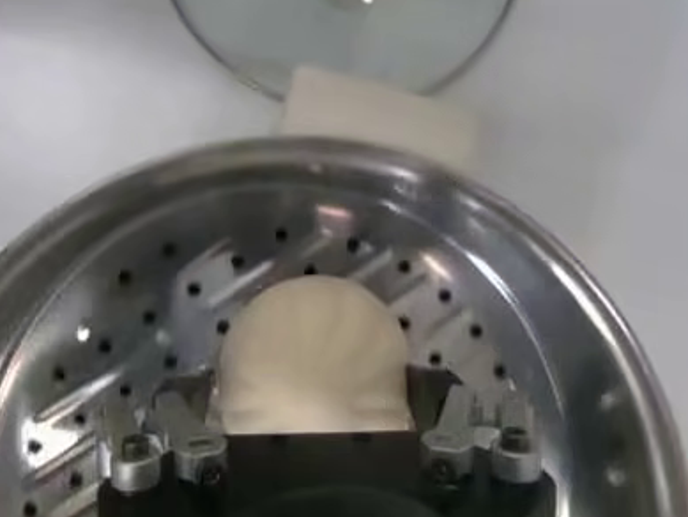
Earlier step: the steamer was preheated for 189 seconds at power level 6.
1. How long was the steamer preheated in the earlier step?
The steamer was preheated for 189 seconds.
2. The baozi located at (312, 354) — depth, in millimeters?
233
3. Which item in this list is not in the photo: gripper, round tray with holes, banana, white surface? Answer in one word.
Banana
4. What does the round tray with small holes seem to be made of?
It seems to be made of shiny metal, such as stainless steel.
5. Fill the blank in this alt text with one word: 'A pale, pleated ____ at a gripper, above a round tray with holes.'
Bun
6. Where along the depth axis is the spot at (99, 310), counting from the camera, in millimeters?
261
